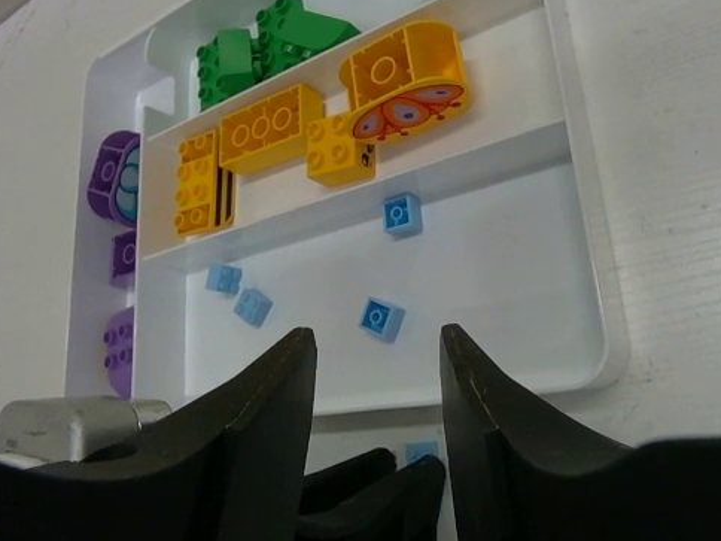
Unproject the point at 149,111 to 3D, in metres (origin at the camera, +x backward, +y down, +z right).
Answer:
(-0.385, -0.103, -0.135)

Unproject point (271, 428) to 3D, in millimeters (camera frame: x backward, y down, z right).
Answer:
(-100, 26, -15)

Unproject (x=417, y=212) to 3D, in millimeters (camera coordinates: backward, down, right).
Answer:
(-284, -28, 28)

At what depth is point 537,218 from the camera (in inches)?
9.97

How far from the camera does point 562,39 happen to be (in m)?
0.242

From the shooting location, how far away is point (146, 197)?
1.212 ft

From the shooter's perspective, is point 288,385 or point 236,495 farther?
point 288,385

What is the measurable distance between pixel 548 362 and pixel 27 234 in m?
0.478

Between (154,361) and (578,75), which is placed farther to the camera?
(154,361)

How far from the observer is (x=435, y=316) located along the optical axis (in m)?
0.275

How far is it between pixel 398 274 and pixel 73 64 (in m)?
0.420

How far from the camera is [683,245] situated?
0.715 ft

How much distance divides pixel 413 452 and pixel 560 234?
0.388ft

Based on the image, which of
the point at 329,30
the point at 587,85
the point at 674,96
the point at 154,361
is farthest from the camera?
the point at 154,361

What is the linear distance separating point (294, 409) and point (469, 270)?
164mm

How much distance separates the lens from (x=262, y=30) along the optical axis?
1.209 ft

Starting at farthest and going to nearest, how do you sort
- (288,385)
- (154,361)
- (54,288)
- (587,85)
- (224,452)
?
(54,288)
(154,361)
(587,85)
(288,385)
(224,452)

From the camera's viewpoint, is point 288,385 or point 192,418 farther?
point 288,385

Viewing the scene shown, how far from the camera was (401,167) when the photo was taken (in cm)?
30.0

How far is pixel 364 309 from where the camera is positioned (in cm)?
29.8

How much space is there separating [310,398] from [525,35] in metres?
0.213

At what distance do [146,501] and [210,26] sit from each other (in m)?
0.392

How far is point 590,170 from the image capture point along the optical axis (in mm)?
232
